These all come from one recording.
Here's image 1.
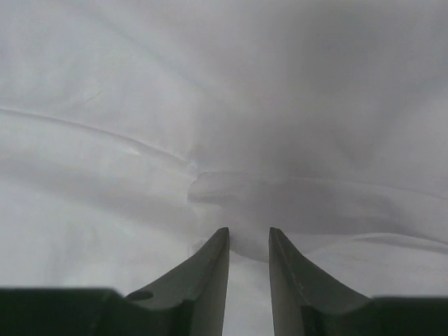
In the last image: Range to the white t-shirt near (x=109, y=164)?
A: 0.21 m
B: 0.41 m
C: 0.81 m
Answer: A
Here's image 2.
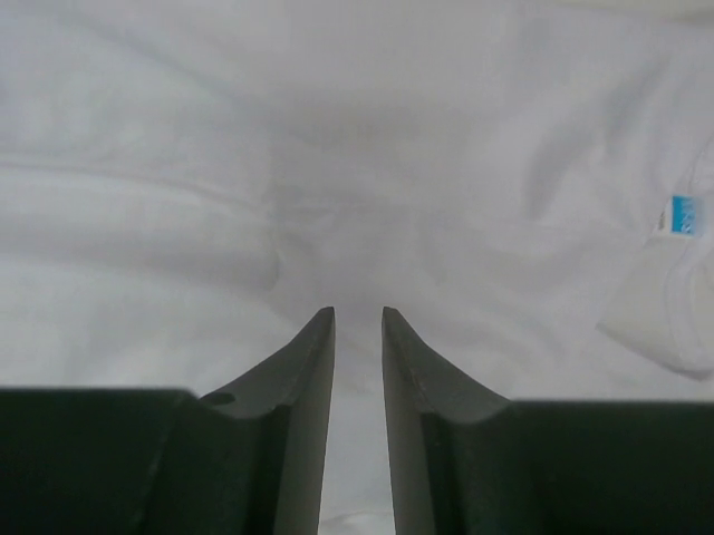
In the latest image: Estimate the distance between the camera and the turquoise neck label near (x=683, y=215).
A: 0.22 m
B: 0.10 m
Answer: A
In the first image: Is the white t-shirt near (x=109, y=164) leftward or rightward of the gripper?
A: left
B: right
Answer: A
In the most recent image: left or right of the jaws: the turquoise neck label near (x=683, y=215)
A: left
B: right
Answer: B
